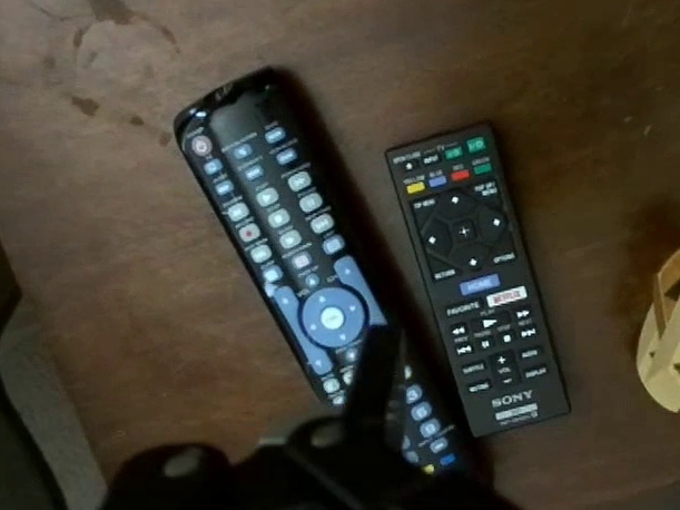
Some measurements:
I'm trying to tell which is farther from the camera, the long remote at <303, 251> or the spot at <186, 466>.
long remote at <303, 251>

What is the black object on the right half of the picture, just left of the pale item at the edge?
It is a black Sony remote control.

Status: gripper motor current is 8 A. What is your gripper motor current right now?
My gripper motor current is 8 A.

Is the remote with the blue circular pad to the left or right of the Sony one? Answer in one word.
Left

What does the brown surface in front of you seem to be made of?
Dark brown wood

